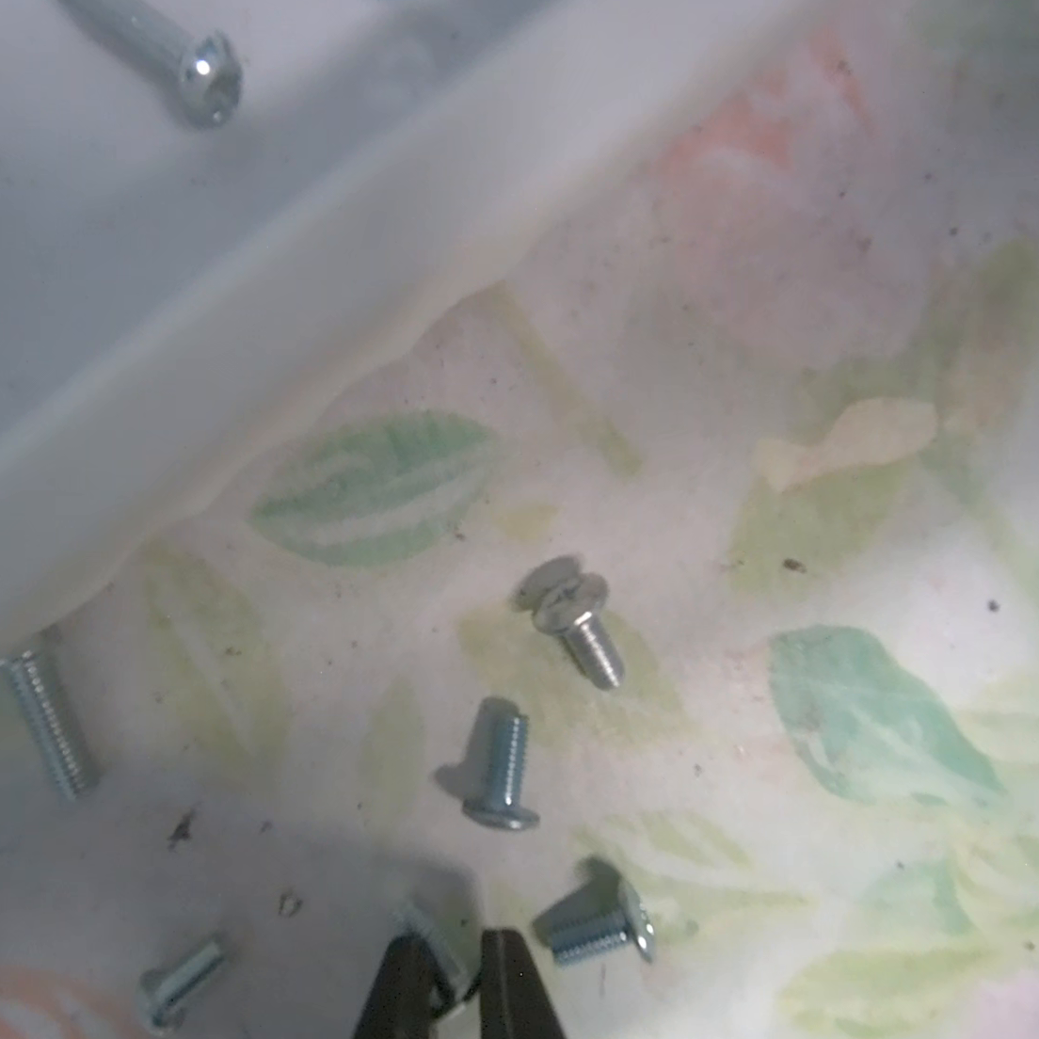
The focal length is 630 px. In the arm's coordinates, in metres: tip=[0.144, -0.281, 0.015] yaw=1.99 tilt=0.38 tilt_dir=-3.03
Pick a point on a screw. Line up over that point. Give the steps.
Screw: pixel (191, 66)
Going straight down, the gripper lands at: (453, 912)
Offset right in the image ≈ -0.033 m
Offset up in the image ≈ 0.112 m
Image right, in the arm's axes = (cos(yaw), sin(yaw)) = (cos(1.99), sin(1.99)) = (-0.407, 0.913)
Image up, in the arm's axes = (-sin(yaw), cos(yaw)) = (-0.913, -0.407)
Move = offset right × image right + offset up × image up = -0.033 × (-0.407, 0.913) + 0.112 × (-0.913, -0.407) = (-0.089, -0.076) m
Goal = tip + move = (0.144, -0.281) + (-0.089, -0.076) = (0.055, -0.357) m
Distance to move = √((-0.089)² + (-0.076)²) = 0.117 m
Lined up before moving (within 0.02 m)? 0.117 ≥ 0.02, so no
